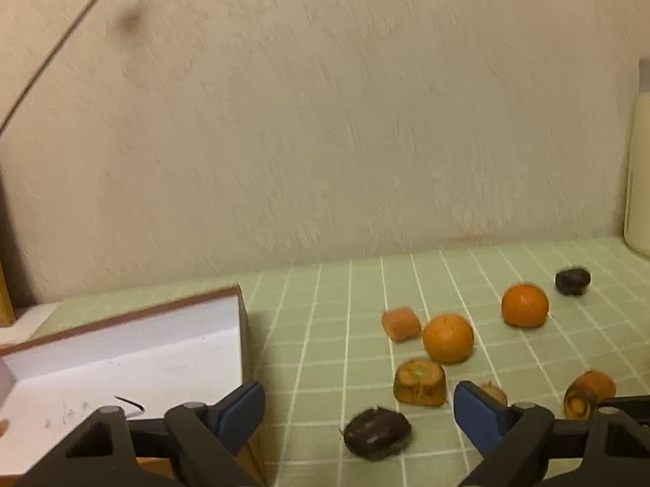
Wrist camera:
- Which way across the photo must the white-lined shallow box at <165, 356> be dragged so that it reaches the dark brown fruit at <377, 433>? Answer right or left. Return JSON.
- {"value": "right"}
- In camera terms, the target is the round orange at <446, 335>: what left/right, up/down and forward/back move should the dark brown fruit at <377, 433> make to get there? Report lengths in cm. No need to be exact. Positive means left and down and forward. Return JSON.
- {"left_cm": -5, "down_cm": -5, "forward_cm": 7}
- How does the white-lined shallow box at <165, 356> compare with the dark brown fruit at <377, 433> in distance from the camera? Answer closer or farther. Return JSON.
- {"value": "farther"}
- In the image, is the white-lined shallow box at <165, 356> down or up with respect to the dark brown fruit at <377, 433>? Return JSON.
- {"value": "up"}
- I'm curious, is the dark brown fruit at <377, 433> wider than 9 cm? Return JSON.
- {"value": false}
